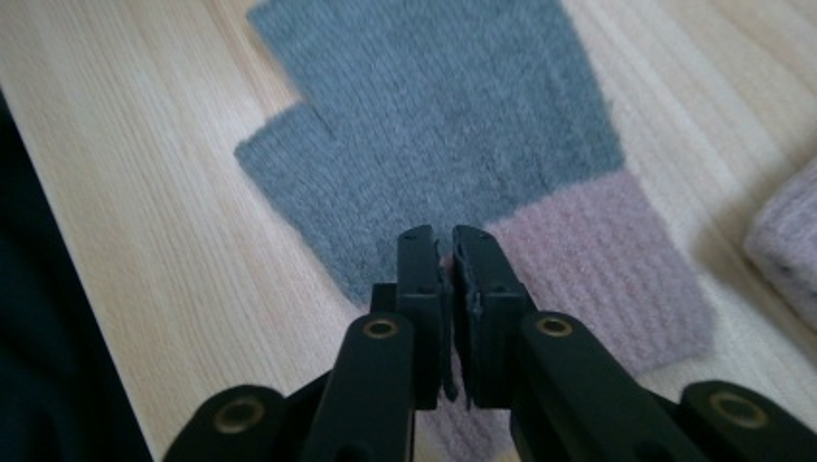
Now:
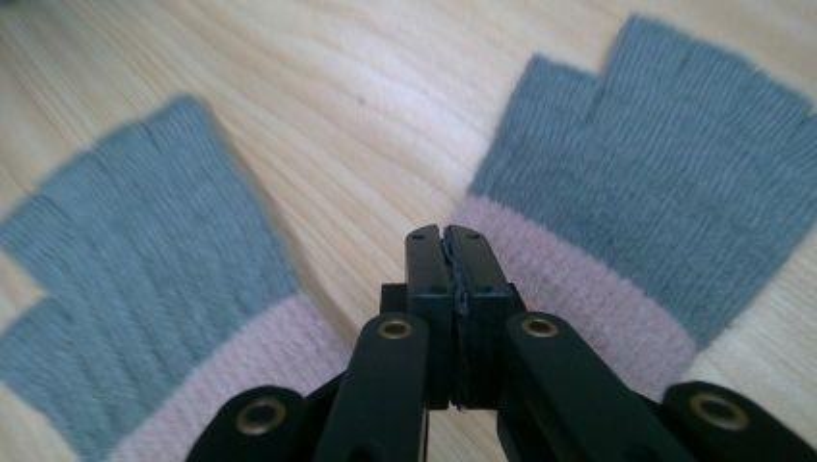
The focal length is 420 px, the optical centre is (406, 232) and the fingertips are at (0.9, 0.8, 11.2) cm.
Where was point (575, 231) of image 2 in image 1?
out of view
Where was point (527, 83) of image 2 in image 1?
out of view
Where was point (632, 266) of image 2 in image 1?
out of view
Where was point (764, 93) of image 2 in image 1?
out of view
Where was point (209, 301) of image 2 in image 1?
[512, 151]
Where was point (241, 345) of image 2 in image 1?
[556, 212]
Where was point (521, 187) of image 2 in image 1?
out of view
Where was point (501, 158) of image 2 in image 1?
out of view
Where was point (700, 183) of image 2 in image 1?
out of view
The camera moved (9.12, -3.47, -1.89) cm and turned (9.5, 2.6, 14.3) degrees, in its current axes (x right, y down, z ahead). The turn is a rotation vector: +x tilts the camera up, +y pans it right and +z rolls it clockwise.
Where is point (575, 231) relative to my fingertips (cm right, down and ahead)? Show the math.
Match in image 1: out of view, so can't triangulate
Estimated depth ≈ 13.8 cm
Right of the camera = (x - centre x) * depth / focal length = (575 - 406) * 13.8 / 420 = 5.6 cm
Down from the camera = (y - centre y) * depth / focal length = (231 - 232) * 13.8 / 420 = 0.0 cm
Offset = (right, down, depth) - fingertips = (5.6, 0.0, 13.8) - (0.9, 0.8, 11.2) = (4.7, -0.8, 2.6) cm
Would the fingertips close on that exact spot? no
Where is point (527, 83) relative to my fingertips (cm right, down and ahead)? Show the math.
Match in image 1: out of view, so can't triangulate
Estimated depth ≈ 15.7 cm
Right of the camera = (x - centre x) * depth / focal length = (527 - 406) * 15.7 / 420 = 4.5 cm
Down from the camera = (y - centre y) * depth / focal length = (83 - 232) * 15.7 / 420 = -5.6 cm
Offset = (right, down, depth) - fingertips = (4.5, -5.6, 15.7) - (0.9, 0.8, 11.2) = (3.6, -6.4, 4.5) cm
Would the fingertips close on that exact spot? no
